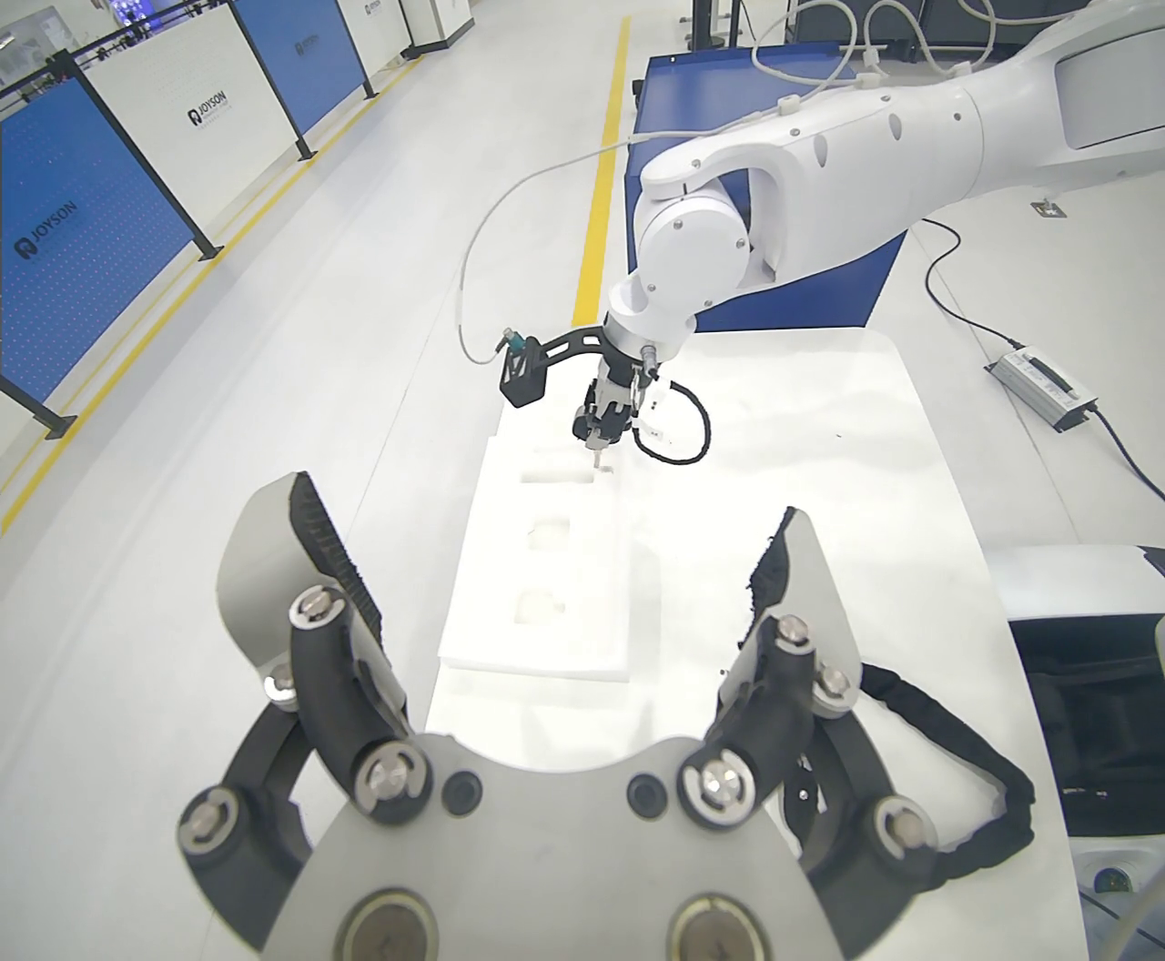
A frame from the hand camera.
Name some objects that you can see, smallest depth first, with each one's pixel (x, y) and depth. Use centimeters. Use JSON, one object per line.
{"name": "black fabric strap", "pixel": [1006, 835], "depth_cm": 31.1}
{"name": "white foam tray", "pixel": [541, 588], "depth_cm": 48.7}
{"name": "blue partition panel", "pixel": [706, 89], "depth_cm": 79.4}
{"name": "white partition panel", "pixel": [195, 98], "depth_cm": 245.9}
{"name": "blue partition panel", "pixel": [305, 46], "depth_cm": 320.3}
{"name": "white partition panel", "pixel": [379, 30], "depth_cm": 404.1}

